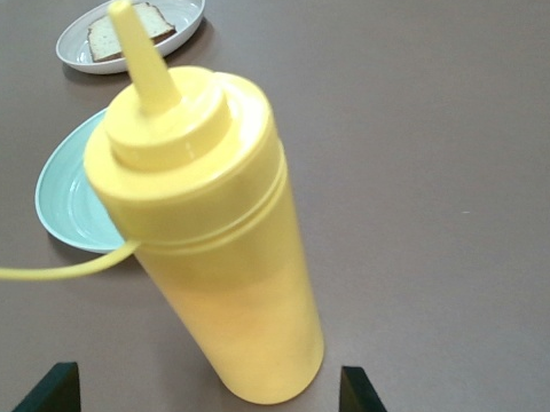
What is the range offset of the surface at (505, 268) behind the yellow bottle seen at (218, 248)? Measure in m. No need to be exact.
Roughly 0.14 m.
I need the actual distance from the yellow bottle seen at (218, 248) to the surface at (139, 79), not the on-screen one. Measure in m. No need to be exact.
Roughly 0.05 m.
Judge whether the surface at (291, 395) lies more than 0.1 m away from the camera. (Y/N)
Y.
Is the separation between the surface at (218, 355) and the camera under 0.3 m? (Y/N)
Y.
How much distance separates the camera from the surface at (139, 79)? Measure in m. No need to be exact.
Roughly 0.12 m.
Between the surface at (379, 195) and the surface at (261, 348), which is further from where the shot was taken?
The surface at (379, 195).
